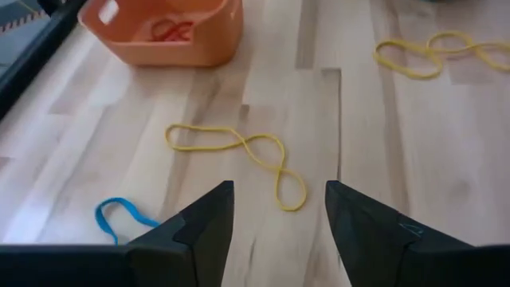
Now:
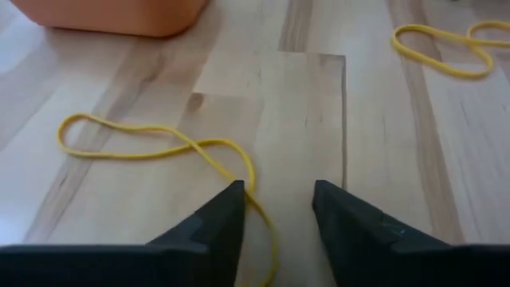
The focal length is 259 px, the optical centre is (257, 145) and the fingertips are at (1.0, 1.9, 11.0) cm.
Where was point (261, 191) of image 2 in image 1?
[289, 167]
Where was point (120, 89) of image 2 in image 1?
[195, 105]
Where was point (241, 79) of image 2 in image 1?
[272, 92]
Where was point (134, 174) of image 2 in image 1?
[216, 158]
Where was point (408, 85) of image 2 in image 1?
[382, 87]
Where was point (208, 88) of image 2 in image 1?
[251, 101]
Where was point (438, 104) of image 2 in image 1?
[401, 99]
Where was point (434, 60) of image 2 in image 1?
[401, 67]
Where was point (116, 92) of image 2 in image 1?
[193, 107]
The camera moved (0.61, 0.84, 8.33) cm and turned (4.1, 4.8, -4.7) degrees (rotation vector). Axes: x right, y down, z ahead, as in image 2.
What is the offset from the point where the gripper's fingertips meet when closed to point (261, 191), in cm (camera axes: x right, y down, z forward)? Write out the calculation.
Same point in image 1: (289, 167)
Lens distortion: small
With the camera's turn undone = (289, 167) rotated by (-4.1, -4.8, 4.7) degrees = (265, 187)
Disparity in x = 265 - 261 = 4 px, too small to triangulate
Depth ≈ 11.1 cm
Right of the camera = (x - centre x) × depth / focal length = (261 - 257) × 11.1 / 259 = 0.2 cm
Down from the camera = (y - centre y) × depth / focal length = (191 - 145) × 11.1 / 259 = 2.0 cm
From the fingertips = (right, down, depth) - fingertips = (0.2, 2.0, 11.1) - (1.0, 1.9, 11.0) = (-0.8, 0.1, 0.1) cm
Between the fingers? yes
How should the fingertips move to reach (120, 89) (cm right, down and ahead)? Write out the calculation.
Same point in image 1: (195, 105)
Lens distortion: small
With the camera's turn undone = (195, 105) rotated by (-4.1, -4.8, 4.7) degrees = (175, 117)
Disparity in x = 175 - 120 = 55 px
Pixels from centre = 175 - 257 = -82 px
Depth = (focal length × move right - pixels from centre × move ahead) / disparity = (259 × 0.61 - (-82) × 8.33) / 55 = (157.99 - (-683.06)) / 55 = 841.05 / 55 = 15.3 cm
Right of the camera = (x - centre x) × depth / focal length = (120 - 257) × 15.3 / 259 = -8.1 cm
Down from the camera = (y - centre y) × depth / focal length = (89 - 145) × 15.3 / 259 = -3.3 cm
From the fingertips = (right, down, depth) - fingertips = (-8.1, -3.3, 15.3) - (1.0, 1.9, 11.0) = (-9.1, -5.2, 4.3) cm
Between the fingers? no
